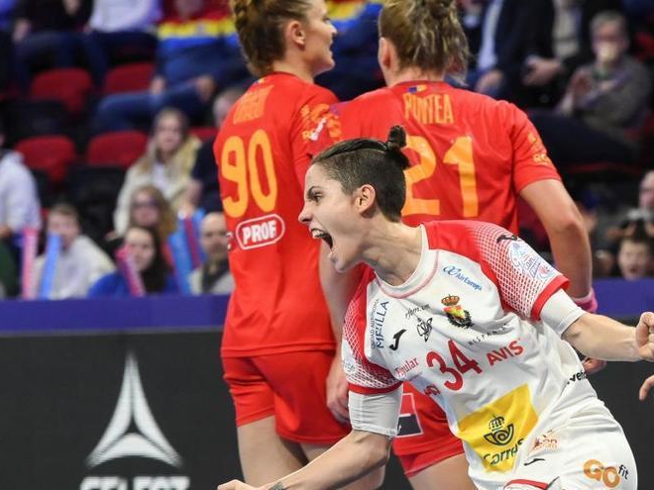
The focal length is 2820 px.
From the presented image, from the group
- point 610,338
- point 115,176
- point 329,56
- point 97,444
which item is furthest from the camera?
point 115,176

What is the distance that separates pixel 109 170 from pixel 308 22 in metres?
11.5

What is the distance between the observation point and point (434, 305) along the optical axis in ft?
20.7

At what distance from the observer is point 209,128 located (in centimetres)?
1978

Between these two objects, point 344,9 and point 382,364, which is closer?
point 382,364

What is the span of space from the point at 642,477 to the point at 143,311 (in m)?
2.56

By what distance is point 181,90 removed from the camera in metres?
20.0

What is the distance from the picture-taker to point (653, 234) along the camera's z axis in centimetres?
1437

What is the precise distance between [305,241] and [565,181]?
329 inches

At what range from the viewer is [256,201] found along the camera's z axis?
7949 mm

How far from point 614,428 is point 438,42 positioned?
1820mm

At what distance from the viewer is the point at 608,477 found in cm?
601

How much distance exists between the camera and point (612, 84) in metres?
16.3

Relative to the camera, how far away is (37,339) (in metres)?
11.8

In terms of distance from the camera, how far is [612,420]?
6.27 meters

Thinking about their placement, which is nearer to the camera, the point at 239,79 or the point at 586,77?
the point at 586,77

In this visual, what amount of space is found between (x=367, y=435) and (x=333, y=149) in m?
0.67

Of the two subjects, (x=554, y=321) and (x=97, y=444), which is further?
(x=97, y=444)

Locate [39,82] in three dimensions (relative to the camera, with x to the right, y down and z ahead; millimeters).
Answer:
(-2310, -1304, 22643)

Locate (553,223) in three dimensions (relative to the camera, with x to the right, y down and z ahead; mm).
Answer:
(588, -57, 7328)

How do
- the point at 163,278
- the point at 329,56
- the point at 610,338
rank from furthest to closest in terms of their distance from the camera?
1. the point at 163,278
2. the point at 329,56
3. the point at 610,338

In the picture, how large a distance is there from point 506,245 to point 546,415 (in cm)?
38

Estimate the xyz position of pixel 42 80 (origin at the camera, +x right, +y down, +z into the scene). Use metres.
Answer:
(-2.28, -1.32, 22.63)
